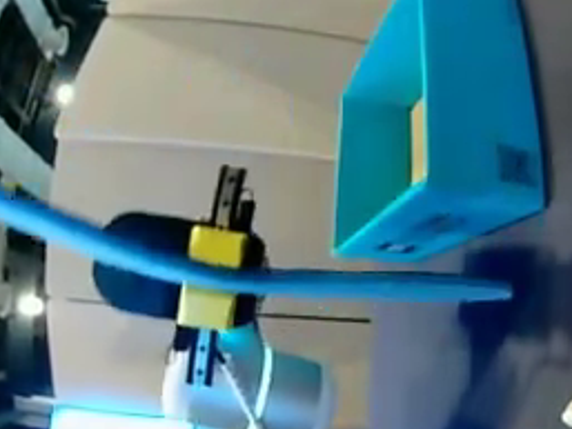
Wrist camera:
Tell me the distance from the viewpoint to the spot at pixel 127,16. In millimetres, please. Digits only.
2167
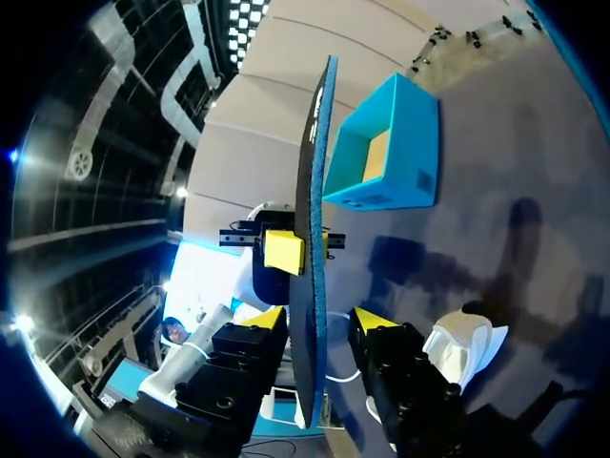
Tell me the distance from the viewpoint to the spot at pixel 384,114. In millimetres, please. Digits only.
515
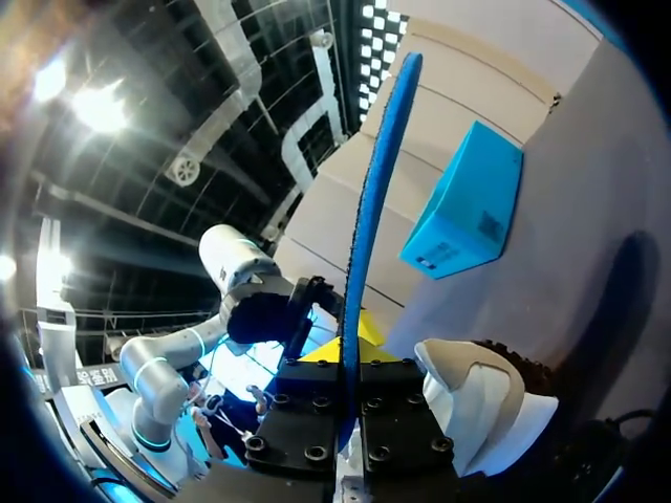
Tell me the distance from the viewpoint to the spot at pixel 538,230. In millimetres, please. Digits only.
225
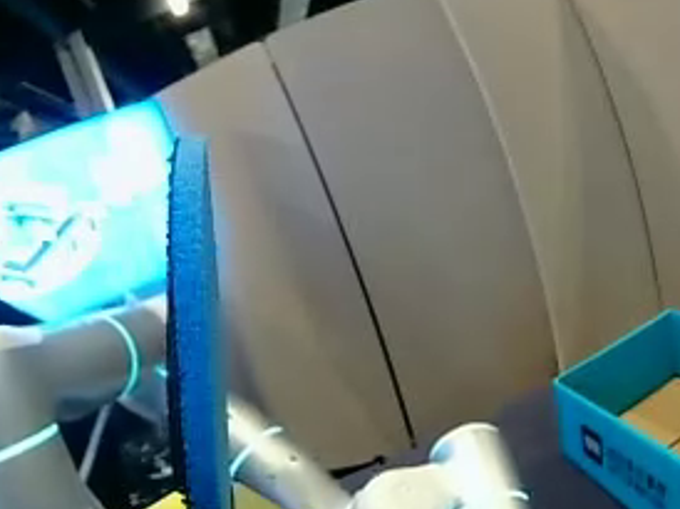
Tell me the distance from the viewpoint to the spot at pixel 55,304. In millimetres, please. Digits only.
1584
